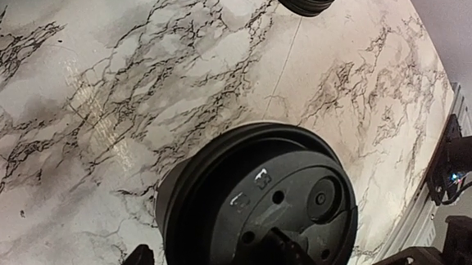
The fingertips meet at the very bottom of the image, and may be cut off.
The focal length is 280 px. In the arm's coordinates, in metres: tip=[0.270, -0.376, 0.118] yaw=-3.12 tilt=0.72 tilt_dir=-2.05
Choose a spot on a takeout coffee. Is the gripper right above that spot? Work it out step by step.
Takeout coffee: pixel (259, 215)
Going straight down, the gripper lands at: (217, 257)
Offset right in the image ≈ 0.008 m
Offset up in the image ≈ 0.018 m
Image right, in the arm's axes = (cos(yaw), sin(yaw)) = (cos(-3.12), sin(-3.12)) = (-1.000, -0.022)
Image up, in the arm's axes = (-sin(yaw), cos(yaw)) = (0.022, -1.000)
Move = offset right × image right + offset up × image up = 0.008 × (-1.000, -0.022) + 0.018 × (0.022, -1.000) = (-0.008, -0.018) m
New position = tip + move = (0.270, -0.376) + (-0.008, -0.018) = (0.262, -0.394) m
Distance to move = √((-0.008)² + (-0.018)²) = 0.01970 m
Lined up (within 0.02 m)? 0.01970 < 0.02, so yes
